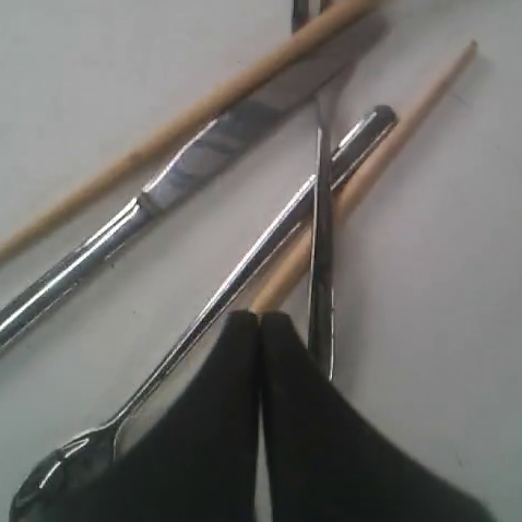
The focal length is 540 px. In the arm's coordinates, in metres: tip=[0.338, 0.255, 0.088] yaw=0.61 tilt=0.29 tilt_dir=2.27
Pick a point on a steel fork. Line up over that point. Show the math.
Steel fork: pixel (320, 218)
Spot straight below the gripper: (254, 312)
Gap right in the picture ≈ 0.024 m
Gap up in the picture ≈ 0.036 m
Picture right, in the arm's axes = (cos(yaw), sin(yaw)) = (cos(0.61), sin(0.61)) = (0.820, 0.573)
Picture up, in the arm's axes = (-sin(yaw), cos(yaw)) = (-0.573, 0.820)
Move = gap right · picture right + gap up · picture up = 0.024 · (0.820, 0.573) + 0.036 · (-0.573, 0.820) = (-0.001, 0.043) m
New position = tip + move = (0.338, 0.255) + (-0.001, 0.043) = (0.337, 0.298) m
Length of the move = √((-0.001)² + 0.043²) = 0.043 m
Lined up to begin with (within 0.02 m)? 0.043 ≥ 0.02, so no
